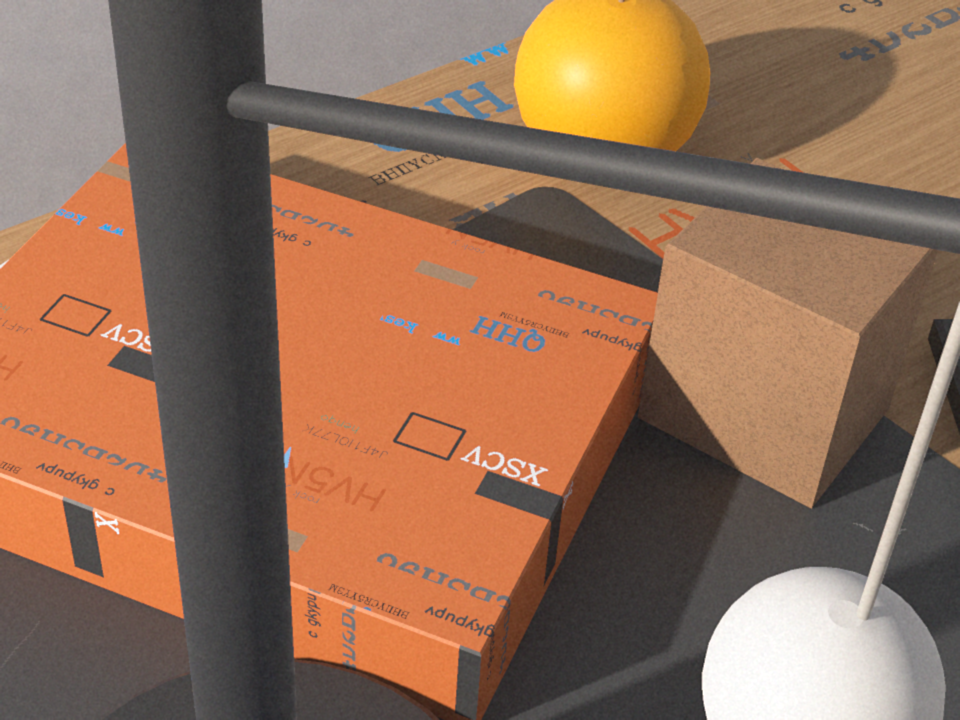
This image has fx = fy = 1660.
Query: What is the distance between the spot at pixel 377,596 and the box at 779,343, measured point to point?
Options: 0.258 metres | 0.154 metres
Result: 0.154 metres
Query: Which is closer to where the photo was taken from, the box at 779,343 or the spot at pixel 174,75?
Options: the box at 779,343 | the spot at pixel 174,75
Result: the spot at pixel 174,75
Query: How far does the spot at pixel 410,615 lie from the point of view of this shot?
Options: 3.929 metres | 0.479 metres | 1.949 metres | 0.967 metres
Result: 0.479 metres
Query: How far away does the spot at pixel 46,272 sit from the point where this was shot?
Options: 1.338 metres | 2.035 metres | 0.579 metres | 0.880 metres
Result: 0.579 metres
